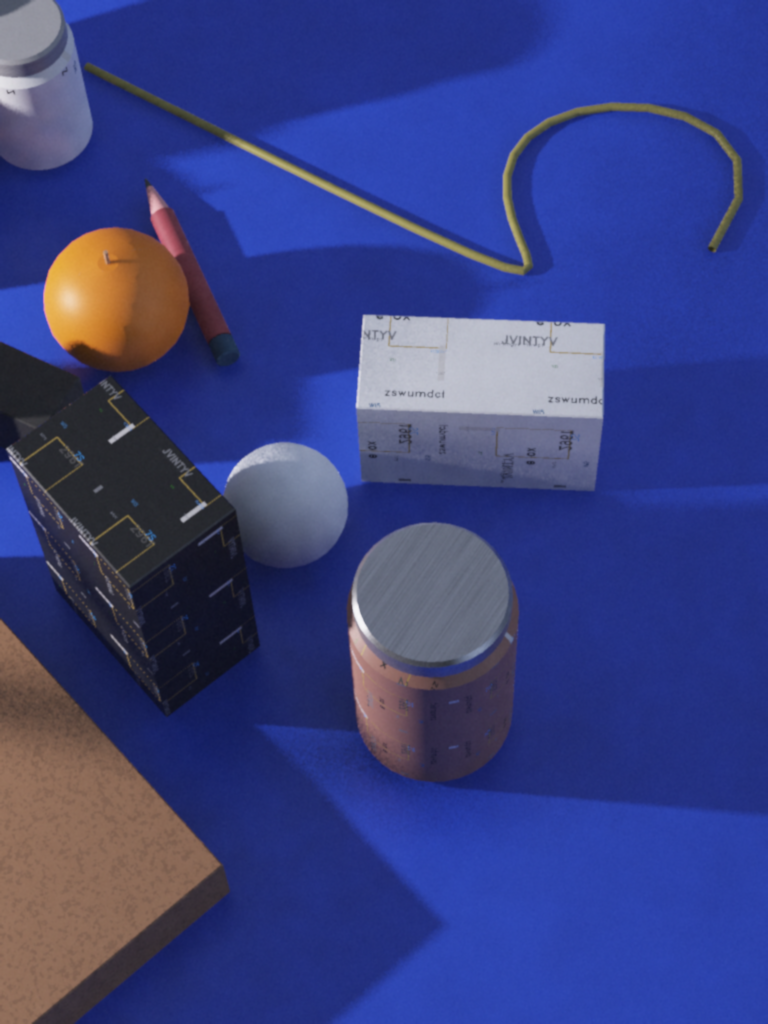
What's the range from the camera to the jar located at (433, 651)?
A. 25in
B. 41in

B.

What's the range from the camera to pixel (595, 865)?
A. 96in
B. 45in
C. 65in

B.

What's the range from the camera to the box located at (138, 543)?
A. 26in
B. 66in
C. 41in
D. 16in

C.

What's the range from the camera to pixel (578, 118)?
A. 30in
B. 53in
C. 17in

B.

What's the range from the camera to pixel (554, 116)?
A. 53in
B. 31in
C. 18in

A.

